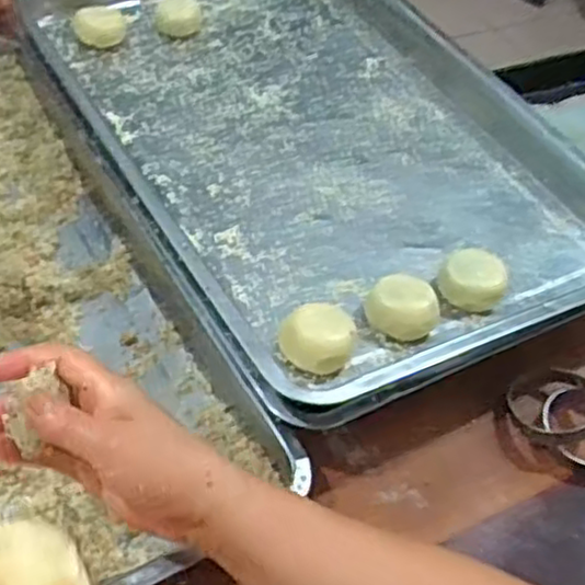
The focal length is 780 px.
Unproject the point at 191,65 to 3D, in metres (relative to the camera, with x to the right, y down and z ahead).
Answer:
(-0.106, -0.236, 0.812)

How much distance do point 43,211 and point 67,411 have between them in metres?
0.32

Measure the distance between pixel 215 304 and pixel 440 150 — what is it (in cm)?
33.5

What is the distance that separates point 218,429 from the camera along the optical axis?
22.22 inches

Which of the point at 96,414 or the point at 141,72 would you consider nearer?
the point at 96,414

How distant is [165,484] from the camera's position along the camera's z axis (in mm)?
391

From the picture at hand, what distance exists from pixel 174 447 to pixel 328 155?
1.339ft

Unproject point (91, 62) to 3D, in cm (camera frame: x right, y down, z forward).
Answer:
(-20.6, -23.4, 78.8)

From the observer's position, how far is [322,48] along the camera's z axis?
0.86 meters

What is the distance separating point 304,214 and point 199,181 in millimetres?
98

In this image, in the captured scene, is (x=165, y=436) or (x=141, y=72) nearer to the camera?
(x=165, y=436)

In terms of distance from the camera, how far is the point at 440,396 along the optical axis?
60.2 centimetres

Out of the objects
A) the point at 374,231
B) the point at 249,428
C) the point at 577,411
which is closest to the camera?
the point at 249,428

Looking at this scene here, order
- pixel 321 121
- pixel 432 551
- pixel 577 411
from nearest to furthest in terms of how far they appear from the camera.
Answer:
pixel 432 551 → pixel 577 411 → pixel 321 121

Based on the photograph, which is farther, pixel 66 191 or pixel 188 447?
pixel 66 191

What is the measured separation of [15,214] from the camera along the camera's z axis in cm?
67.0

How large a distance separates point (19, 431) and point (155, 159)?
1.139ft

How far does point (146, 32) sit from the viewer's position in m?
0.84

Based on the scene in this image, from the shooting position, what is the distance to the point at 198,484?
39.4cm

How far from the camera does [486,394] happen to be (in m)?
0.61

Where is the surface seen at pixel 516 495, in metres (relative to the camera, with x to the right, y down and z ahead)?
(0.160, 0.146, 0.570)

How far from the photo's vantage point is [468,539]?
1.841ft

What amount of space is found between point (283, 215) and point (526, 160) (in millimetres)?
245
